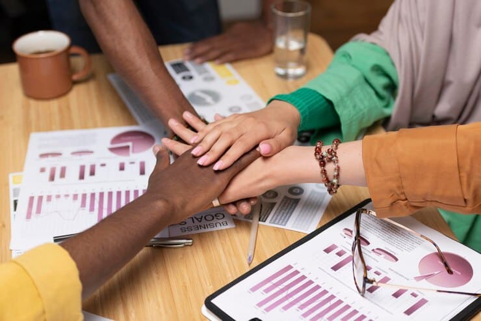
### How wide is the pen seen at <151, 242>, for grasping purposes? In centimeters, please. Digits only.
0.9

### How wide is the pencil seen at <254, 230>, for grasping purposes? In centimeters, please. Digits only.
0.7

### How wide is the brown coffee mug seen at <48, 63>, for grasping purposes? In centimeters, please. Digits only.
8.6

